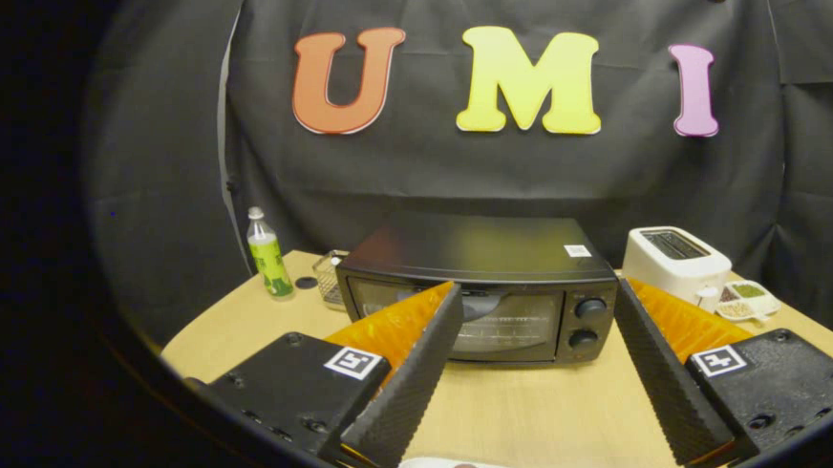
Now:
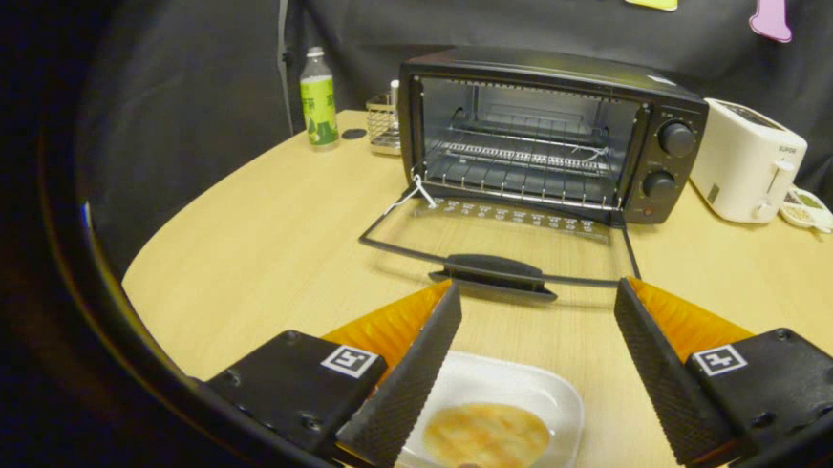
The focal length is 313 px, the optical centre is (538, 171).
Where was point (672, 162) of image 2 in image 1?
[590, 326]
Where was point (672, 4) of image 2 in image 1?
[595, 126]
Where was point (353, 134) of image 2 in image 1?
[306, 283]
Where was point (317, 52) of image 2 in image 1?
[259, 212]
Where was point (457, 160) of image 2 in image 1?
hidden
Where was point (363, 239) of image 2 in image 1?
hidden
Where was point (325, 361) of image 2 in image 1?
on the gripper
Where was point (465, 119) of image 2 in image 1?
hidden
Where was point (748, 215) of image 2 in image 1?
hidden
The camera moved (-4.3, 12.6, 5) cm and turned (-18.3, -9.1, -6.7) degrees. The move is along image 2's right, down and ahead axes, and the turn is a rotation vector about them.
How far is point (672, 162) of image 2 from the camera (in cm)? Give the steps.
In image 1: (590, 326)
Lens distortion: too large to triangulate
Depth ≈ 32.5 cm
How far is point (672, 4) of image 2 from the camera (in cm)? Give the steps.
In image 1: (595, 126)
Lens distortion: too large to triangulate
Depth ≈ 59.1 cm
